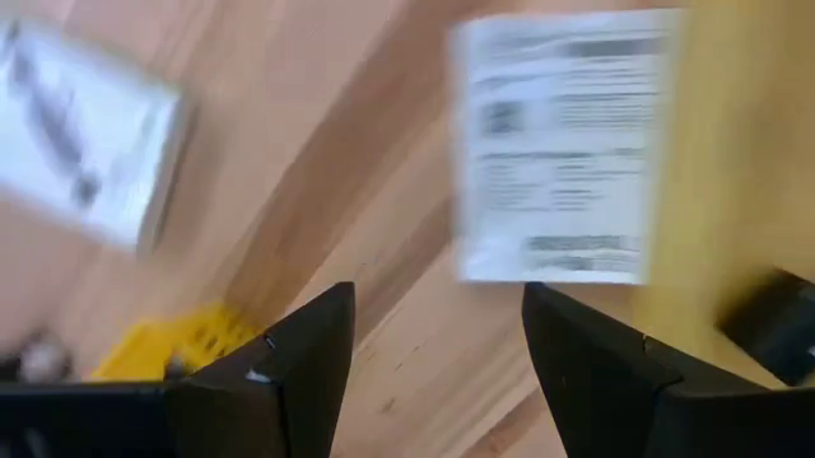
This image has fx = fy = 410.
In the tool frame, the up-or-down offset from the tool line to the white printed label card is 3.0 cm up.
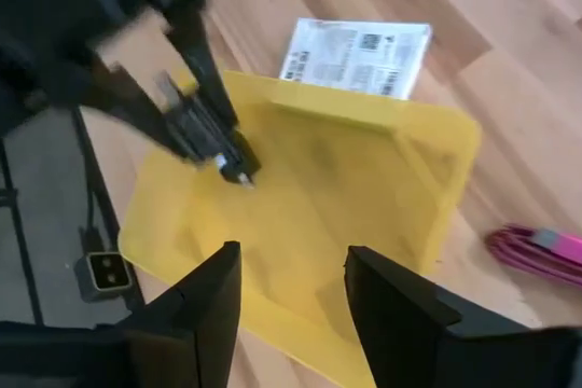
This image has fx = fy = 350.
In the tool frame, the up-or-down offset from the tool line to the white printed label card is 6.0 cm up.
